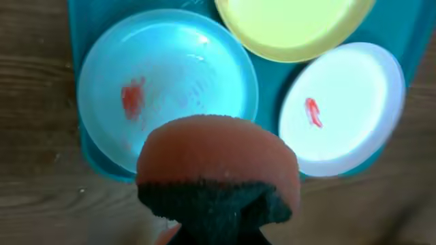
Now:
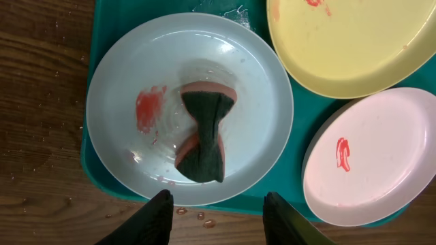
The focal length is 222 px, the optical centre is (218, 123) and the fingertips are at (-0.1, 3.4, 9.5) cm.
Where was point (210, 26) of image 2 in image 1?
[172, 19]
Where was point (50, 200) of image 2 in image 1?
[65, 194]
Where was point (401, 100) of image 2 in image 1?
[353, 54]
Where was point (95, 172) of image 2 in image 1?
[99, 163]
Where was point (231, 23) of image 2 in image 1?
[189, 14]
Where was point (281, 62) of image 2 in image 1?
[237, 40]
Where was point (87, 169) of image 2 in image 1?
[92, 160]
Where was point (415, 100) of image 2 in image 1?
[365, 52]
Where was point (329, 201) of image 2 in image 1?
[311, 157]
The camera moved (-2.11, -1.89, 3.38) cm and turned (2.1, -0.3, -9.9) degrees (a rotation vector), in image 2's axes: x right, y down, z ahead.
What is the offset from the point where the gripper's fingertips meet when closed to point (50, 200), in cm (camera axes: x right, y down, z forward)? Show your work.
In image 1: (65, 194)
Lens distortion: small
Without the rotation = (65, 194) rotated by (-2.1, 0.3, 9.9) degrees = (54, 175)
Shift in y = 175 − 200 = -25 px
Pixels from centre = 175 − 123 = 52 px
Depth = (focal length × move down − pixels from centre × move ahead) / shift = (222 × (-1.89) − 52 × 3.38) / (-25) = (-419.58 − 175.76) / (-25) = -595.34 / (-25) = 23.8 cm
Right of the camera ≈ -18.3 cm
Down from the camera ≈ 8.4 cm
From the fingertips = (right, down, depth) − fingertips = (-18.3, 8.4, 23.8) − (-0.1, 3.4, 9.5) = (-18.2, 5.0, 14.3) cm
Is that point where the fingertips would close? no
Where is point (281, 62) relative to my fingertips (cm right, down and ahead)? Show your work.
In image 1: (237, 40)
Lens distortion: small
Without the rotation = (237, 40) rotated by (-2.1, 0.3, 9.9) degrees = (251, 54)
Shift in x = 251 − 281 = -30 px
Pixels from centre = 251 − 218 = 33 px
Depth = (focal length × move right − pixels from centre × move ahead) / shift = (222 × (-2.11) − 33 × 3.38) / (-30) = (-468.42 − 111.54) / (-30) = -579.96 / (-30) = 19.3 cm
Right of the camera = (x − centre x) × depth / focal length = (281 − 218) × 19.3 / 222 = 5.5 cm
Down from the camera = (y − centre y) × depth / focal length = (62 − 123) × 19.3 / 222 = -5.3 cm
From the fingertips = (right, down, depth) − fingertips = (5.5, -5.3, 19.3) − (-0.1, 3.4, 9.5) = (5.6, -8.7, 9.8) cm
Is that point where the fingertips would close? no
